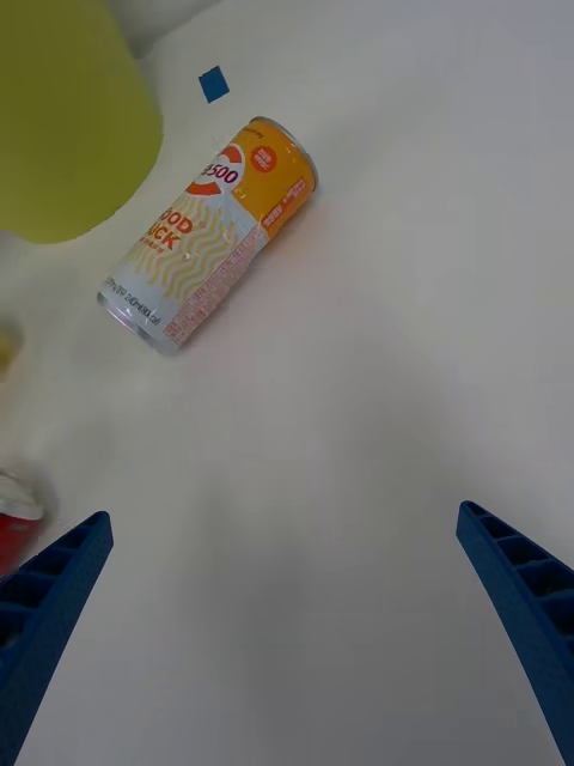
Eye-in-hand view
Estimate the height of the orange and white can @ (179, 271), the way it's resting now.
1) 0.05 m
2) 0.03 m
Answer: 1
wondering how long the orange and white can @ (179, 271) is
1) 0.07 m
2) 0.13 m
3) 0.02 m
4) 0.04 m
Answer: 2
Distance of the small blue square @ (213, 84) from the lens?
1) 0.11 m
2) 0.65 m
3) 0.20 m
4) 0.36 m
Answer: 4
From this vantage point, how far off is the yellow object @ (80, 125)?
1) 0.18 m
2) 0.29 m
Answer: 2
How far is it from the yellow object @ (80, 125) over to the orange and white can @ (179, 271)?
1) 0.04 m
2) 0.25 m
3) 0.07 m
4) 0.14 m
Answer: 4
